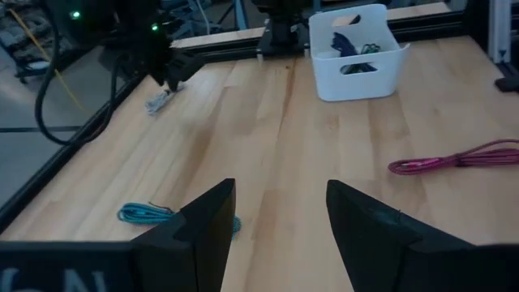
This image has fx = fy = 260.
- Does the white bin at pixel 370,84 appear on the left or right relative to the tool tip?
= right
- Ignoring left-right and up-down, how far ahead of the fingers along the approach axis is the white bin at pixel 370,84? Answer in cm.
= 33
